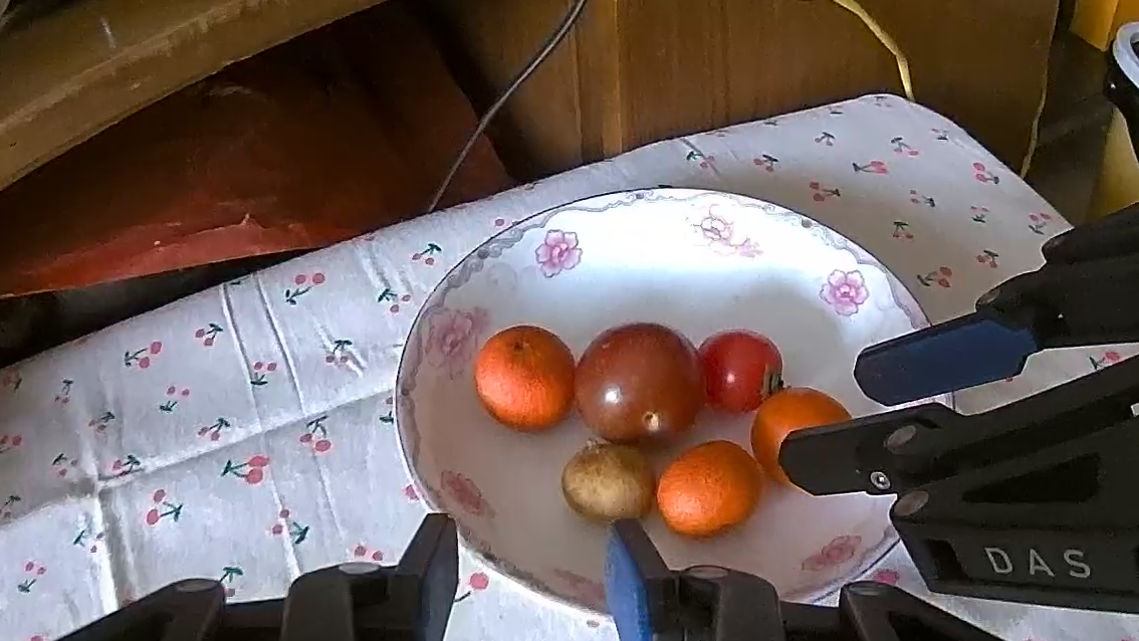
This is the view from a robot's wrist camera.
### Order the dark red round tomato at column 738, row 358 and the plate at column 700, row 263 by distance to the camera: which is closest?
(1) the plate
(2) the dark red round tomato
(2)

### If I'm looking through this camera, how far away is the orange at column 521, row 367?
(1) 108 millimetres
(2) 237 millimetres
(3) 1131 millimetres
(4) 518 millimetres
(2)

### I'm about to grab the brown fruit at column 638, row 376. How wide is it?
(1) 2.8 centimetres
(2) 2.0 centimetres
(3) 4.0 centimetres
(3)

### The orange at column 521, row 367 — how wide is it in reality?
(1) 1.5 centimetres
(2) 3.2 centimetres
(2)

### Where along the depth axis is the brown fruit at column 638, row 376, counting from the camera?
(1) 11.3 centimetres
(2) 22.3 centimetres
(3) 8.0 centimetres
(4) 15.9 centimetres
(2)

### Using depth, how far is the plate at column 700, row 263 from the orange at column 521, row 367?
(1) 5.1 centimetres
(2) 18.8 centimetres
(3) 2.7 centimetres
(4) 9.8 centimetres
(4)

